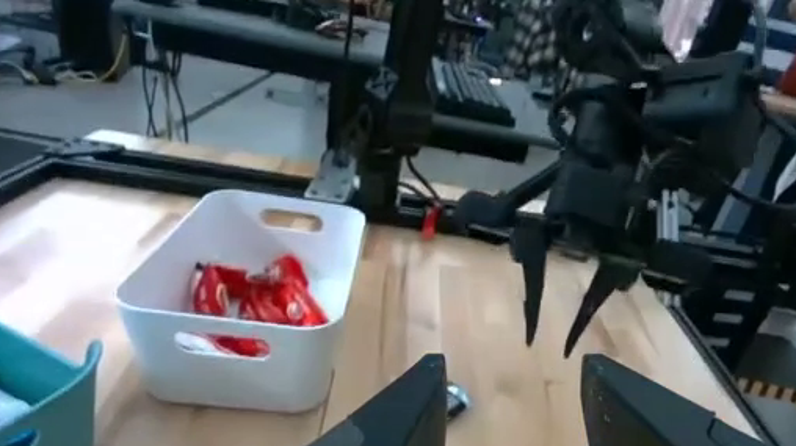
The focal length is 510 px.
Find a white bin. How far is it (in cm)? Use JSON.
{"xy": [279, 382], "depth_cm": 33.4}
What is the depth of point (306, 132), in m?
3.488
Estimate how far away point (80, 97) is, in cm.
323.8
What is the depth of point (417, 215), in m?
0.647
